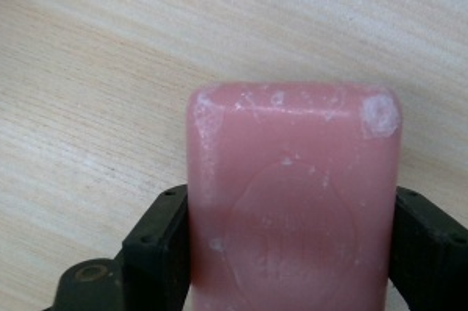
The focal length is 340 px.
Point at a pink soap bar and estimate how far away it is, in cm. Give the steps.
Position in the image: (293, 142)
Endpoints: (189, 221), (390, 228)
Size in pixels = sqrt((390 - 189)^2 + (228 - 221)^2) = 201 px
Actual size ≈ 4.7 cm
Distance from the camera = focal length * actual size / size in pixels = 340 * 4.7 / 201 = 8.0 cm
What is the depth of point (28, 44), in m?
0.127
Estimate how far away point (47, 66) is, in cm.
12.7
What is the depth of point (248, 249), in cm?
8.0
